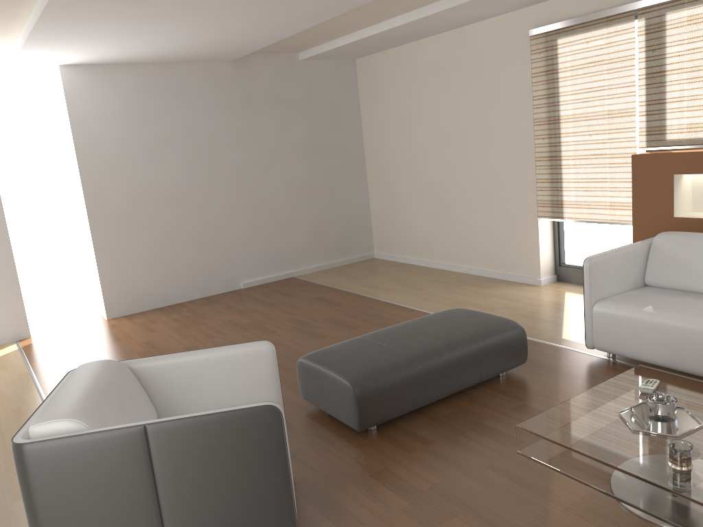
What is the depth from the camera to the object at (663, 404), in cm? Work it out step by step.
Edge pixels: (646, 401), (677, 401)
Real size across the line of sight ≈ 12.8 cm
Size in the image = 677 - 646 = 31 px
Focal length ≈ 610 px
Distance from the camera = focal length × real size / size in the image = 610 × 12.8 / 31 = 251.9 cm
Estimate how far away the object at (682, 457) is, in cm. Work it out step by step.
Edge pixels: (680, 439), (680, 470)
Real size across the line of sight ≈ 10.7 cm
Size in the image = 470 - 439 = 31 px
Distance from the camera = focal length × real size / size in the image = 610 × 10.7 / 31 = 210.5 cm
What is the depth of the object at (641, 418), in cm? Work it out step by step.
Edge pixels: (641, 407), (641, 428)
Real size across the line of sight ≈ 8.8 cm
Size in the image = 428 - 407 = 21 px
Distance from the camera = focal length × real size / size in the image = 610 × 8.8 / 21 = 255.6 cm
